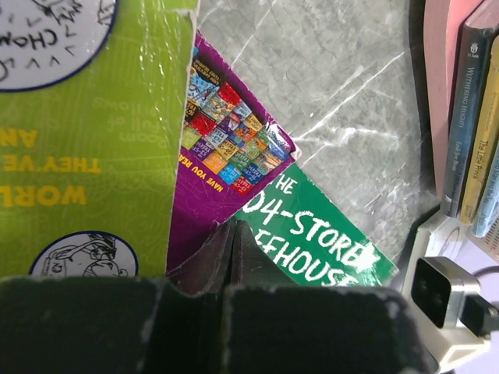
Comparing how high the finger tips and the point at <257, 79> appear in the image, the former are lower.
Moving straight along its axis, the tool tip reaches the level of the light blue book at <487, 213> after 8.3 centimeters.
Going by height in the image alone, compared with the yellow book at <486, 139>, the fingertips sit lower.
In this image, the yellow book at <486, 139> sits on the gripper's right.
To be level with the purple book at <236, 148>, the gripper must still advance 0.7 centimeters.
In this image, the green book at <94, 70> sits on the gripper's left.
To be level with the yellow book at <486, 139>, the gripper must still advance 9.8 centimeters.
